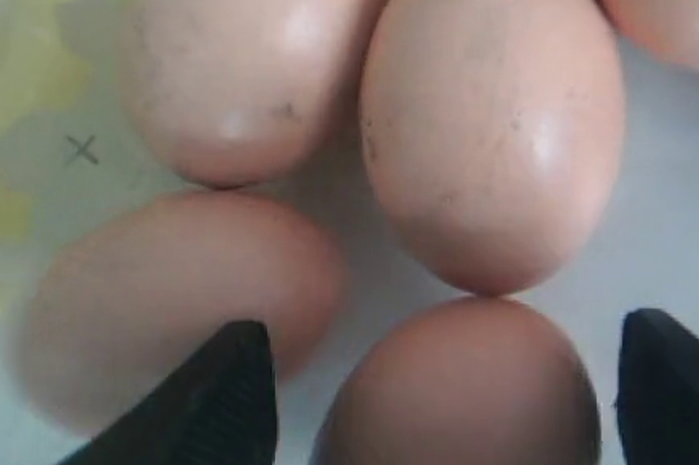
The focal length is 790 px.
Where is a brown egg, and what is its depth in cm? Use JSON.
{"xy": [456, 461], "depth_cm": 10.0}
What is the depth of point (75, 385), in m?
0.13
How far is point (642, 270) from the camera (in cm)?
15.1
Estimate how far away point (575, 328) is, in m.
0.15
